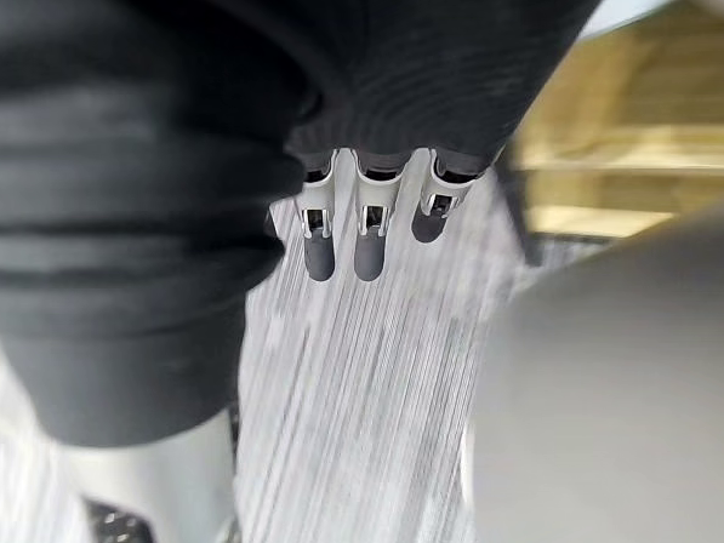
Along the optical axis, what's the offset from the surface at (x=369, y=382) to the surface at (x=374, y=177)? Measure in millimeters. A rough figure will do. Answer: Approximately -495 millimeters.
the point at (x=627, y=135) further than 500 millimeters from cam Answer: No.
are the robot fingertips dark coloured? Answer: Yes, dark grey
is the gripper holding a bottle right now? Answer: No, there's no bottle in the gripper.
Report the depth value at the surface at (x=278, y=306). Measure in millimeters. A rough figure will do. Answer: Approximately 757 millimeters.
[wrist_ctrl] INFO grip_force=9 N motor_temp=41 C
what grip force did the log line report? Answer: The log line reported a grip force of 9 N.
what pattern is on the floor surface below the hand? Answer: Thin grey and white streaks
